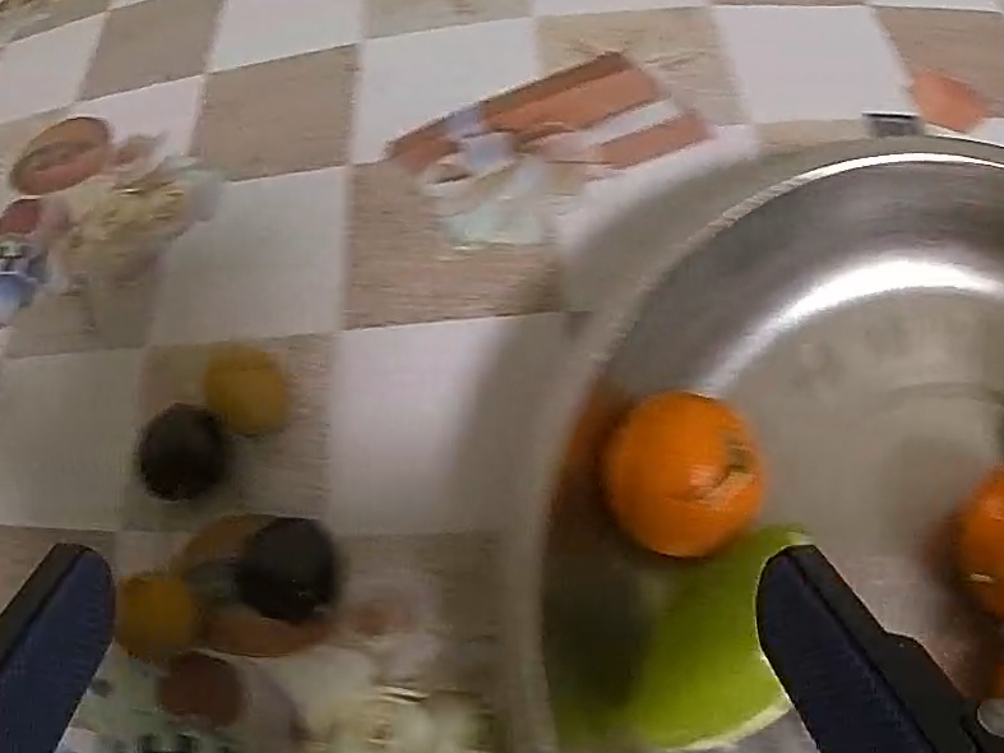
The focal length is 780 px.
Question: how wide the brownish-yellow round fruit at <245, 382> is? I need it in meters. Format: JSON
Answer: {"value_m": 0.023}

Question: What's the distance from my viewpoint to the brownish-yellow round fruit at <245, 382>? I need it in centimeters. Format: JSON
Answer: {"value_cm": 20.4}

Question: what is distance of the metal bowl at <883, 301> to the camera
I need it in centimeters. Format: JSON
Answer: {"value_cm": 19.3}

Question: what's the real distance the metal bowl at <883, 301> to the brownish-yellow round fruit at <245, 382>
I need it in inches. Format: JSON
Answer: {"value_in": 7.0}

